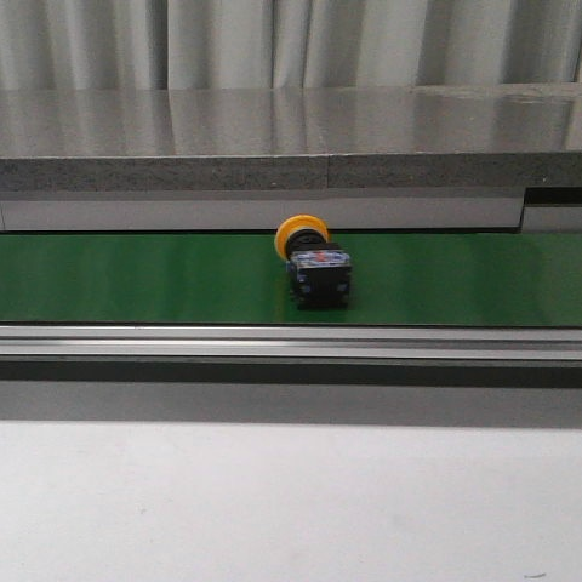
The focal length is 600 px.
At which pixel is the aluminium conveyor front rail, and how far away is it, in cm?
(41, 342), 36.9 cm
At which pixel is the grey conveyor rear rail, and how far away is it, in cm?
(535, 209), 67.2 cm
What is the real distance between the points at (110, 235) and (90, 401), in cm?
14.5
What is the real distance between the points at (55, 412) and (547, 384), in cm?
33.1
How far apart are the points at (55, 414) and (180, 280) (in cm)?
12.0
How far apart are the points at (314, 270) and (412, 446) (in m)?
0.12
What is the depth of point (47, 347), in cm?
37.1
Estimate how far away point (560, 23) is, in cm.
117.9
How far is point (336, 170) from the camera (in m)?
0.65
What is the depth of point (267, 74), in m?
1.21
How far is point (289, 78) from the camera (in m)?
1.21
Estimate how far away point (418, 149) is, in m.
0.64
